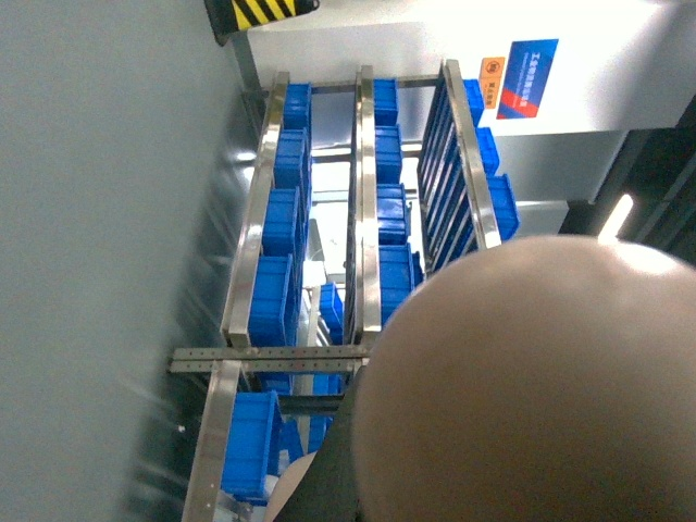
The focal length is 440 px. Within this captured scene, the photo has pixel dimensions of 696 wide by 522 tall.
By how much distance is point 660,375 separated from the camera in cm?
6.2

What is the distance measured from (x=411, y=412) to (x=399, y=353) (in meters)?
0.010

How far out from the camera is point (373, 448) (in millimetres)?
73

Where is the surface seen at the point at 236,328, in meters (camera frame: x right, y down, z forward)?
(-0.481, 0.219, 1.710)

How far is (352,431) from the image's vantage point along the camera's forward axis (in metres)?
0.081

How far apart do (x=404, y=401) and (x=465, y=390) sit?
0.035 ft

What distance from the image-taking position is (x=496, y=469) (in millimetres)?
61

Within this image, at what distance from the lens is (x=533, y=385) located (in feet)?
0.208

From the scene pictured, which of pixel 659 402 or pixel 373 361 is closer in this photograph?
pixel 659 402

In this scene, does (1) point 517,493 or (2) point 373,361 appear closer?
(1) point 517,493

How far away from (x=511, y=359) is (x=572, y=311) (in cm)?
1.3

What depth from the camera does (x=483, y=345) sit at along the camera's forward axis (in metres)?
0.069

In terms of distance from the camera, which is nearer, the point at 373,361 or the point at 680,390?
the point at 680,390

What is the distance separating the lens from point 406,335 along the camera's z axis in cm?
7.7

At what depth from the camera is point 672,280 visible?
0.233ft

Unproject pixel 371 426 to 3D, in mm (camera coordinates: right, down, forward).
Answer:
(2, 26, 74)

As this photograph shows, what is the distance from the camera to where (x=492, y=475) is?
0.061 m

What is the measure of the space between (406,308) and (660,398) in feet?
0.135

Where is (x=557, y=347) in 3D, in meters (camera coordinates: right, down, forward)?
(0.030, 0.011, 0.065)
